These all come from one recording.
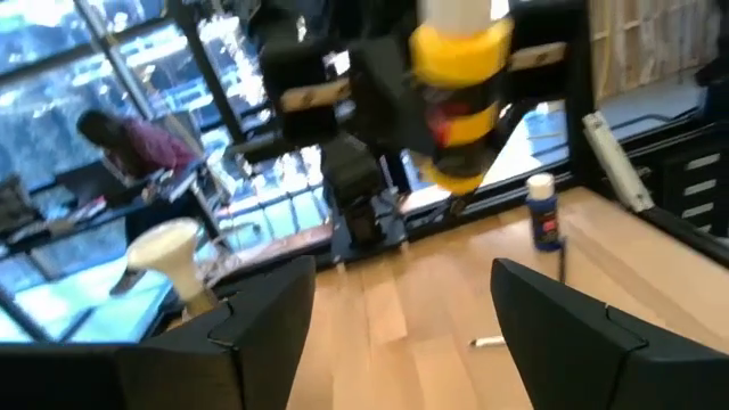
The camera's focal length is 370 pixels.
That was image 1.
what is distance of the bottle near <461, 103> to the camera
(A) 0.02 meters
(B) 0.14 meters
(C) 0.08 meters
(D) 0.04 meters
B
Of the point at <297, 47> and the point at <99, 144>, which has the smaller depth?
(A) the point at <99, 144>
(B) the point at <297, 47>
B
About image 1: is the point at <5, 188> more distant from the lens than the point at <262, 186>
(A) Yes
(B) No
B
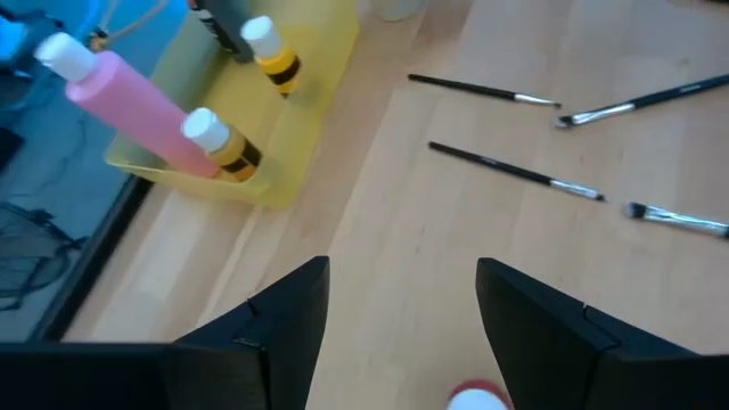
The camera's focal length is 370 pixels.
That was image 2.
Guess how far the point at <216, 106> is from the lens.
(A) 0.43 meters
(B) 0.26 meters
A
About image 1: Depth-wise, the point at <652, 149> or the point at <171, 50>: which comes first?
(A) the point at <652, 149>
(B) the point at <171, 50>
A
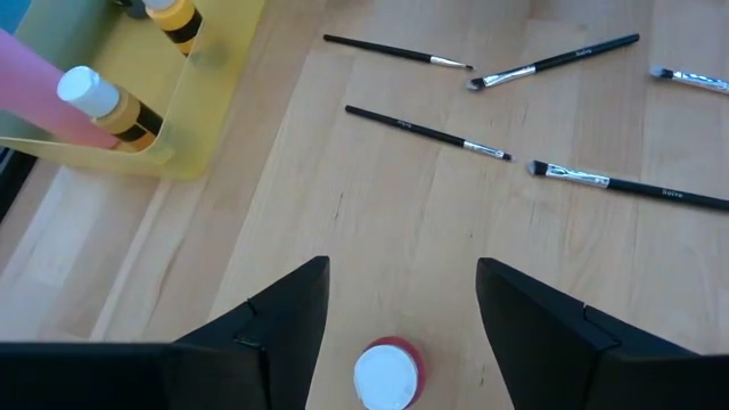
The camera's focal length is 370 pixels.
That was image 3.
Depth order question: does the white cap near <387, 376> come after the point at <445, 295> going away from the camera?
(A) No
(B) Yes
A
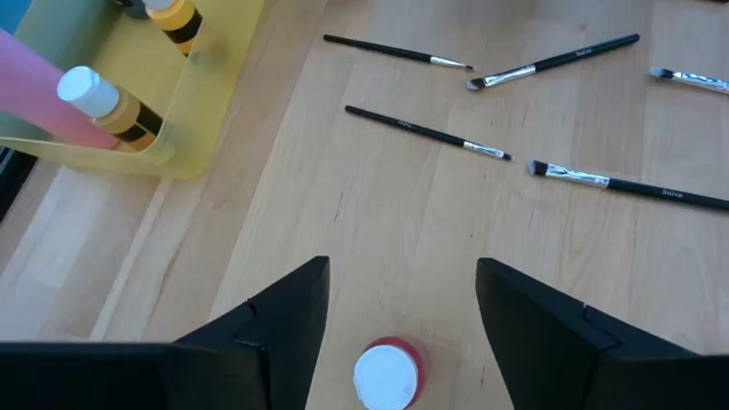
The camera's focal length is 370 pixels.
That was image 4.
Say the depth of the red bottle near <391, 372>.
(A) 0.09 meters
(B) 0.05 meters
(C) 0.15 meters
C
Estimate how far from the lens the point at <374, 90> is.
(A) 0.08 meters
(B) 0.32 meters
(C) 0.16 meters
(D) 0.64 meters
B
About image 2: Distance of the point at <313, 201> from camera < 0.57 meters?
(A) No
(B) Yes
B
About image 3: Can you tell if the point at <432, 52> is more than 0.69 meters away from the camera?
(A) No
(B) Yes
A
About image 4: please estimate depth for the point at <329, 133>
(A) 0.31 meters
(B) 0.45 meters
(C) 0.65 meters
A
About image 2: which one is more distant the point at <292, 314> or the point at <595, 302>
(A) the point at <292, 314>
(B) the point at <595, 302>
B
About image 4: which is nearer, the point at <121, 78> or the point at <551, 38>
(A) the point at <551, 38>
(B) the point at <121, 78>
A
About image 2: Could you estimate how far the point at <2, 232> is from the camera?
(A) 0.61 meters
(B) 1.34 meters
B
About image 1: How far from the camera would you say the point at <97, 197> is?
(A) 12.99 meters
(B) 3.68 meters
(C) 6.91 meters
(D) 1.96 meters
D
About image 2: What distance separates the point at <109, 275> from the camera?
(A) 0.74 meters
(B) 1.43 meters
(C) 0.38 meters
C
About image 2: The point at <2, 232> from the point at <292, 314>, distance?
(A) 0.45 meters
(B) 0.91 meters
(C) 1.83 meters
C
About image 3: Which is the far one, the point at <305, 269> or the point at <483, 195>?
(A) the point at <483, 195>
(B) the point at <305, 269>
A
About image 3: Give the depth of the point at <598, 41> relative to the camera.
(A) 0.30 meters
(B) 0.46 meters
A
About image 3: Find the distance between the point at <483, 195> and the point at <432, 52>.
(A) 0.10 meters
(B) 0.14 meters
B
